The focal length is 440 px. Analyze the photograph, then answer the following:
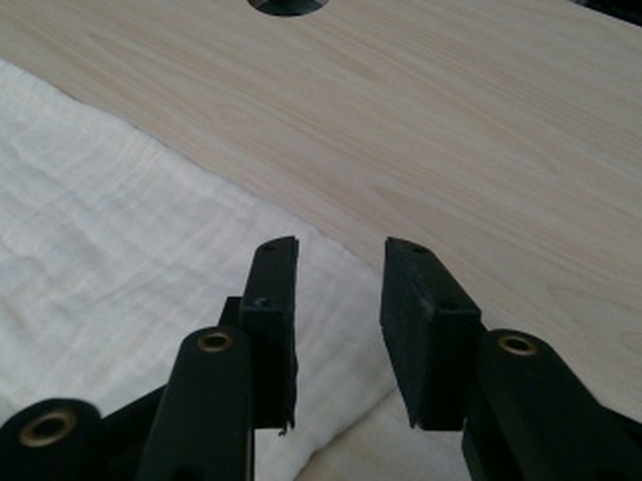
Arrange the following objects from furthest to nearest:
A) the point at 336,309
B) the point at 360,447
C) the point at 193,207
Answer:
the point at 193,207 > the point at 336,309 > the point at 360,447

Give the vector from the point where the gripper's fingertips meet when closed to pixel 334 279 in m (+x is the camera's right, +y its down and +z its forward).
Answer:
(0.002, 0.008, 0.049)

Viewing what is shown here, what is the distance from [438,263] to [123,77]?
0.643ft

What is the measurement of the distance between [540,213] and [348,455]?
0.118 meters

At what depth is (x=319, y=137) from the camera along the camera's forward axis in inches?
7.71

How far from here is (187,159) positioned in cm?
18.9

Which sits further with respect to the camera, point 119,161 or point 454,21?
point 454,21

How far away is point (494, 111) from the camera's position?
205mm

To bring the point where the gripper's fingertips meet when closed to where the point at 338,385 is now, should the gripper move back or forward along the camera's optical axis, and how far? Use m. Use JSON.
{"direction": "forward", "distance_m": 0.030}

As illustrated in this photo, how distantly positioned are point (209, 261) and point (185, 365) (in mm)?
104

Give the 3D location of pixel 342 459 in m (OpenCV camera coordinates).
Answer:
(0.006, 0.067, 0.132)

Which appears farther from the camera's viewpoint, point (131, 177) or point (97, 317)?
point (131, 177)

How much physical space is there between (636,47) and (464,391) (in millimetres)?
237

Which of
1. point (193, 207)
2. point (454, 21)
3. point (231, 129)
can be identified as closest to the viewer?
point (193, 207)

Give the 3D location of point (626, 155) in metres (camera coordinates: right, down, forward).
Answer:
(0.130, -0.036, 0.193)

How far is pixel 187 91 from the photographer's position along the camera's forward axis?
0.686 feet

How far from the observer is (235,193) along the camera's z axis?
180mm

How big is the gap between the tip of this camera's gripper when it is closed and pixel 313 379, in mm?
50

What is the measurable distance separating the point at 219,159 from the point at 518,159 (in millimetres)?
129

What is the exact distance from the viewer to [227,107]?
0.671ft

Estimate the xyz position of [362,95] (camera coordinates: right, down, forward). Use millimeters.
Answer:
(19, -69, 209)

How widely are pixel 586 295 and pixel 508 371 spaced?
11.9 cm

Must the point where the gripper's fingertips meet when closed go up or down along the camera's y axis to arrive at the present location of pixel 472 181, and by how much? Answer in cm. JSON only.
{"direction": "up", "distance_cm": 3.1}

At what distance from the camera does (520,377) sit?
0.205ft

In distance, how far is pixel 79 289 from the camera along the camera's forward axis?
0.158 meters

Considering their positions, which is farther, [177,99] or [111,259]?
[177,99]

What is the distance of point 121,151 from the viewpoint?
0.624 feet
